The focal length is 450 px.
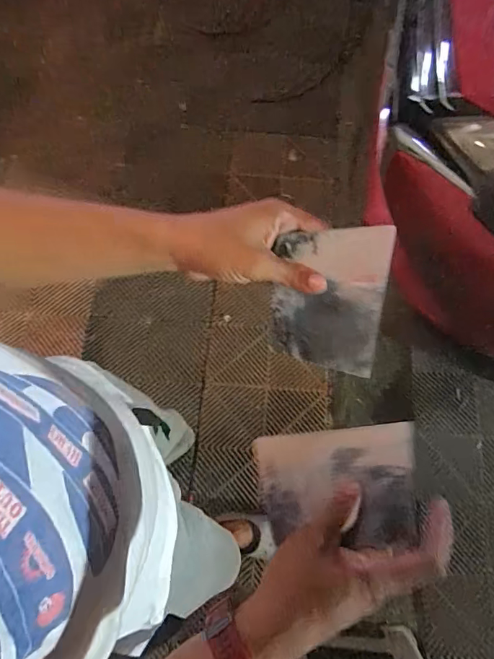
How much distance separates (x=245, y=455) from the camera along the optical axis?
4.517 feet

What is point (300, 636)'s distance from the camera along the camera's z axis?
12.31 inches

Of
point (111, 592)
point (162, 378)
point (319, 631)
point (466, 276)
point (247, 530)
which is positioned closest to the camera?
point (319, 631)

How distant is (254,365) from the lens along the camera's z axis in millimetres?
1466

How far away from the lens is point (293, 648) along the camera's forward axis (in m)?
0.313

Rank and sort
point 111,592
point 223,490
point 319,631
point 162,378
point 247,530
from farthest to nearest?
point 162,378 → point 223,490 → point 247,530 → point 111,592 → point 319,631

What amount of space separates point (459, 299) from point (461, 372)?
1.072ft

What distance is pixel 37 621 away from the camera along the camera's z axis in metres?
0.298

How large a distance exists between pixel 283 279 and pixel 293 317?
5.1 cm

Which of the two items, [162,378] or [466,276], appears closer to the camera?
[466,276]

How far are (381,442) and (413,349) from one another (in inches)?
40.95

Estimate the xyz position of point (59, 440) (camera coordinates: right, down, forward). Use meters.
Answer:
(-0.133, 0.079, 0.339)

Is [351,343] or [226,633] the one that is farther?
[351,343]

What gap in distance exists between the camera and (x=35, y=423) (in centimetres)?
31.9

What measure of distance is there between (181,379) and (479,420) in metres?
0.948

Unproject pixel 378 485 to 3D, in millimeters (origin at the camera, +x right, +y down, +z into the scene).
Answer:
(113, 133, 379)

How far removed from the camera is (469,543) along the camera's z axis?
4.154 ft

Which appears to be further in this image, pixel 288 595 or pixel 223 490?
pixel 223 490

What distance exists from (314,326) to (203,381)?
109.9 centimetres

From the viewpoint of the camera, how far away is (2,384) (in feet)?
0.986

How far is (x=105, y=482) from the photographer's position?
373 millimetres

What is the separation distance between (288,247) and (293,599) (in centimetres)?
27.2

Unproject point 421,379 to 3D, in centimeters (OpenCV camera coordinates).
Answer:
(56.3, 15.8, 139.5)
